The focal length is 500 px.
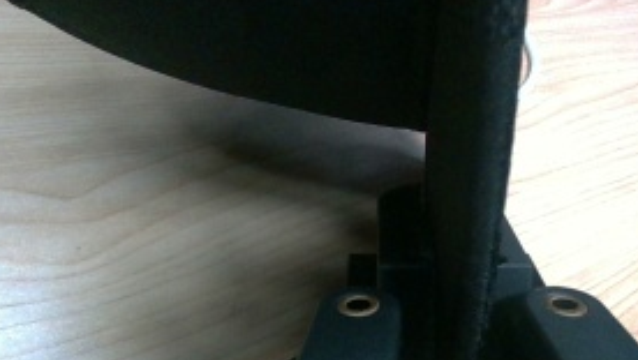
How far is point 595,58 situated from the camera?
0.323m

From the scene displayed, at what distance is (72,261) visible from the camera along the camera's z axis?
0.164 m

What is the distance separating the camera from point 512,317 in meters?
0.076

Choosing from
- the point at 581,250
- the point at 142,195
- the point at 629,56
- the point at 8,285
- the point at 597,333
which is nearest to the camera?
the point at 597,333

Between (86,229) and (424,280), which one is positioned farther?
(86,229)

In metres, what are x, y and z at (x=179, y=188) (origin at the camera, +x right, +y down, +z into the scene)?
(-0.049, 0.003, 0.189)

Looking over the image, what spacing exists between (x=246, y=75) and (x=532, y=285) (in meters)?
0.088

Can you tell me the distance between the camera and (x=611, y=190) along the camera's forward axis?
0.798 ft

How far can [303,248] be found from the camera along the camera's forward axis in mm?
184

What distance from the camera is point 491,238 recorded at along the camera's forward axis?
67 millimetres

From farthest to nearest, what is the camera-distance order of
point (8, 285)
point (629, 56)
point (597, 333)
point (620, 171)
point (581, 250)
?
1. point (629, 56)
2. point (620, 171)
3. point (581, 250)
4. point (8, 285)
5. point (597, 333)

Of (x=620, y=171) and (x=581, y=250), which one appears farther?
(x=620, y=171)

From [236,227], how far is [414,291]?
4.42 inches

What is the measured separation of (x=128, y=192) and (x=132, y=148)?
0.79 inches

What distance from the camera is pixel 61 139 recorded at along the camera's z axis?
0.191 metres

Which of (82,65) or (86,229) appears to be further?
(82,65)

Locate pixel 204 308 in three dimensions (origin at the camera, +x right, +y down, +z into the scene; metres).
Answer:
(-0.036, 0.041, 0.163)

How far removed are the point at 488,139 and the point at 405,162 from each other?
0.535 feet

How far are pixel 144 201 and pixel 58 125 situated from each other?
4.4 cm

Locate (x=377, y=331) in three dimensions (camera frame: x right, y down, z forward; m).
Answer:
(0.008, 0.021, 0.068)

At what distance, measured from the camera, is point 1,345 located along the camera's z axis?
0.145m

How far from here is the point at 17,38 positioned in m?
0.217

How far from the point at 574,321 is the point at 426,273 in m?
0.024
